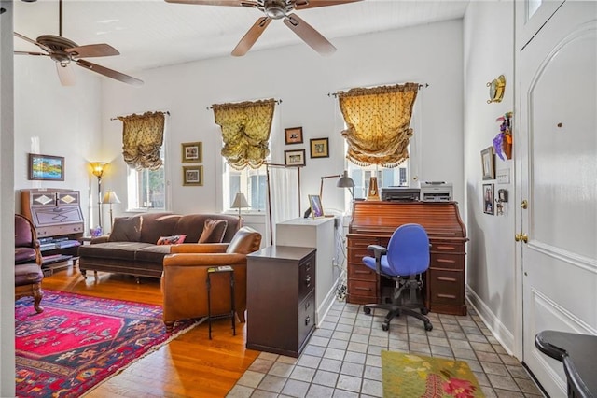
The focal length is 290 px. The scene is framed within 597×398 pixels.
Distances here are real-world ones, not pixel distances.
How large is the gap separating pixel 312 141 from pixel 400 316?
267cm

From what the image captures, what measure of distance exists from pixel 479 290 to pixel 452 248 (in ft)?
1.93

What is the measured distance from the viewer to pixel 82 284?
13.6ft

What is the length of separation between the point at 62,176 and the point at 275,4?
522 centimetres

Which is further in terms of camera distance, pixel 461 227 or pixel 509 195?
pixel 461 227

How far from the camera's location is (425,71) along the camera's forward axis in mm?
3934

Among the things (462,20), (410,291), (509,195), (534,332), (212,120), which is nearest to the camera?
(534,332)

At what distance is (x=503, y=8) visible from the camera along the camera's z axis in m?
2.46

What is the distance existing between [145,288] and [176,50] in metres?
3.74

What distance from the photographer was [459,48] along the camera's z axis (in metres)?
3.81

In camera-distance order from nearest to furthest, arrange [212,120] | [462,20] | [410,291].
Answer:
[410,291] < [462,20] < [212,120]

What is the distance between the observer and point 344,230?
4.21 m

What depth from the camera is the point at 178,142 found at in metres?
5.29

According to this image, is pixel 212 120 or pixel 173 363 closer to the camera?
pixel 173 363

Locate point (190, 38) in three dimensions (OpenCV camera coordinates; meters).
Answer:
(-1.62, -2.40, 4.32)

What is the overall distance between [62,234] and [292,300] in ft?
15.7

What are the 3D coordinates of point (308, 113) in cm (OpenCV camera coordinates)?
(15, -132, 446)

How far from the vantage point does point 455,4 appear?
352 cm

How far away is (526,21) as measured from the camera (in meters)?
2.05

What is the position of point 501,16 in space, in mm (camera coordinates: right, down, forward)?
(1759, -1581, 2498)

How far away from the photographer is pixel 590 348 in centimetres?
81

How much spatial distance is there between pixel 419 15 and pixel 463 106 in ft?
4.30

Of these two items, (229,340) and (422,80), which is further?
(422,80)
